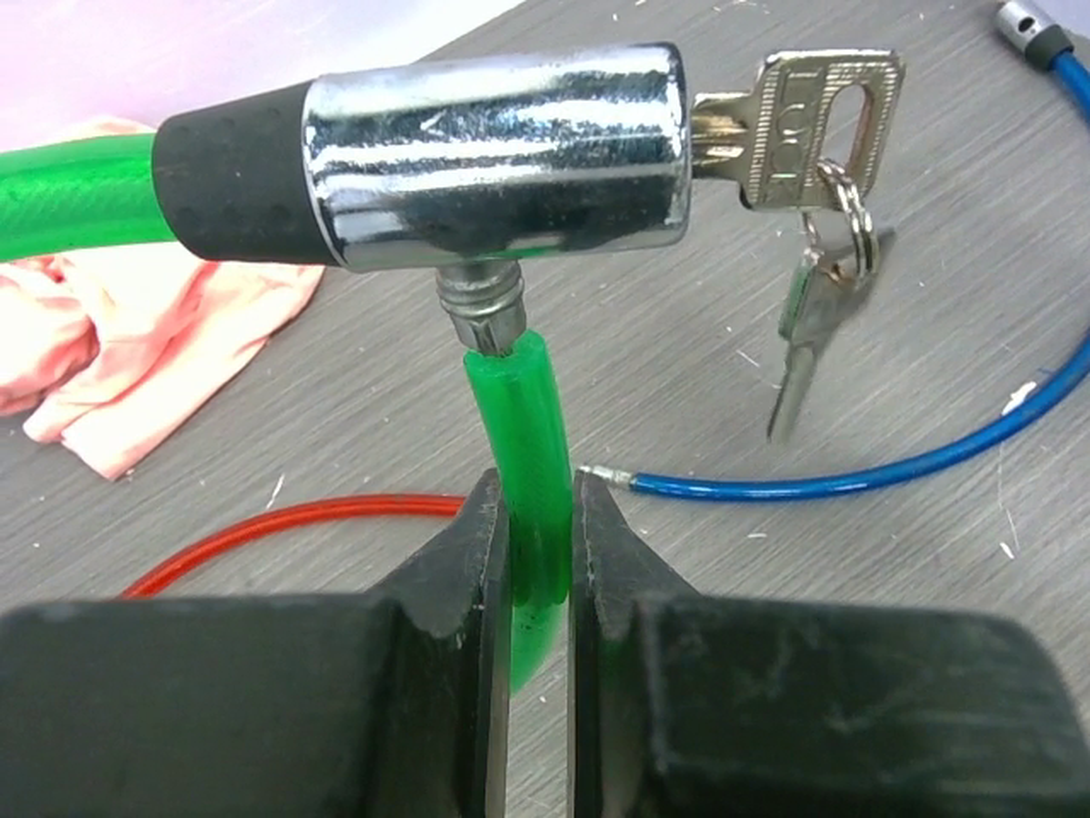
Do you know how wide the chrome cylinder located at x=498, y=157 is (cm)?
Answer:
2
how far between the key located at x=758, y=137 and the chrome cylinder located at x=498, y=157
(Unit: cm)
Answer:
3
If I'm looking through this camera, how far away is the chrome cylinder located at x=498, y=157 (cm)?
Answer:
7
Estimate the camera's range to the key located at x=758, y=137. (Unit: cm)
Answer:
7
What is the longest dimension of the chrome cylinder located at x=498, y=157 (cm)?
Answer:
4
